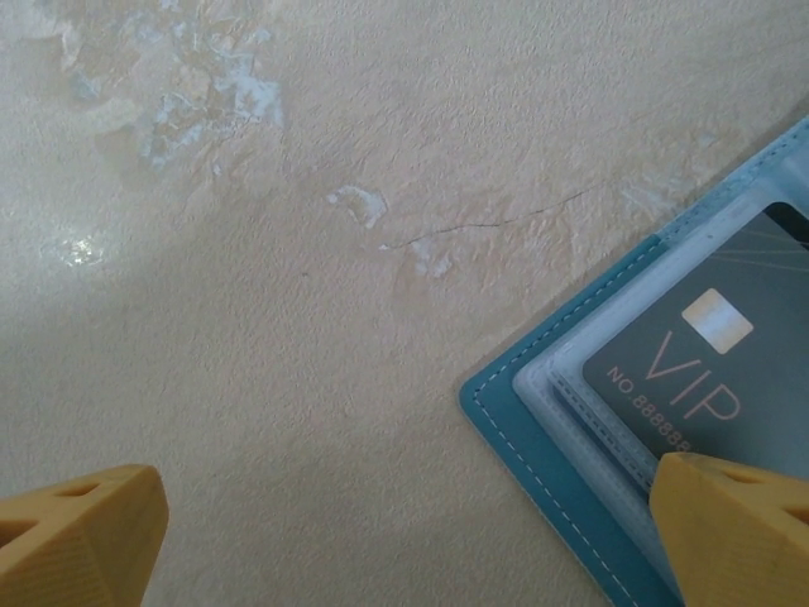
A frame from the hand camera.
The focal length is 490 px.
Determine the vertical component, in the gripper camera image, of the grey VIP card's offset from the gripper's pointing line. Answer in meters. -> Up: 0.017 m
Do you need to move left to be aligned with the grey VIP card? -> Nope
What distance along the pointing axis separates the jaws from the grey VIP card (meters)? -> About 0.011 m
